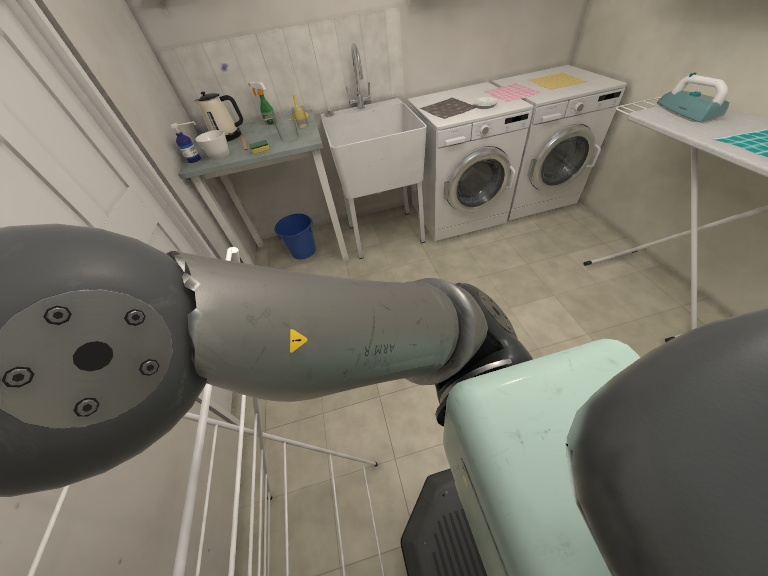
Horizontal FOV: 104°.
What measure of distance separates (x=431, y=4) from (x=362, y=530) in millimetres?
2747

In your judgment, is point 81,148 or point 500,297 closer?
point 81,148

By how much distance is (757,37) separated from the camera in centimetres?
129.3

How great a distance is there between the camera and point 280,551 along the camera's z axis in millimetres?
1193

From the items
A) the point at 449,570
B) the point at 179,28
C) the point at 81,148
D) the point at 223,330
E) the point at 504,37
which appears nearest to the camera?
the point at 223,330

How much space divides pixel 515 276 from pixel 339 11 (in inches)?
74.80

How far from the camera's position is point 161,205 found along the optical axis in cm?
144.4

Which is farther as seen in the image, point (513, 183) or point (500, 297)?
point (513, 183)

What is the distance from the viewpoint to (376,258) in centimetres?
228.3

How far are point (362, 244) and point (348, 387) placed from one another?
88.76 inches

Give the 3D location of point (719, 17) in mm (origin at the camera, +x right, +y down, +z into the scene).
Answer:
(1554, -1253, 1391)

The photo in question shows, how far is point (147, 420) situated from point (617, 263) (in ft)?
8.181

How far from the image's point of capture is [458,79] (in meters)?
2.106

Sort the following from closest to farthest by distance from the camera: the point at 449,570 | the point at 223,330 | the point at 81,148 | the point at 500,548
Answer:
the point at 223,330, the point at 500,548, the point at 449,570, the point at 81,148

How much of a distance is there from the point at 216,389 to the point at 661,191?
2.784 metres

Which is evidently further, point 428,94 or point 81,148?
point 428,94

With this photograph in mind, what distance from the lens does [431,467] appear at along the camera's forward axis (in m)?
1.327

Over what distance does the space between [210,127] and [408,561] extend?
7.354ft

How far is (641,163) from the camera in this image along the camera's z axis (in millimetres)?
1903

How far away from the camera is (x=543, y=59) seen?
7.056 ft

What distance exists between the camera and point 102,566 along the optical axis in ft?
2.313

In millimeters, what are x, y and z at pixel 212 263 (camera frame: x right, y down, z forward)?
(-82, -12, 143)

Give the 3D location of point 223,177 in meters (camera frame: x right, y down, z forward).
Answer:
(-1.112, -0.766, 2.080)
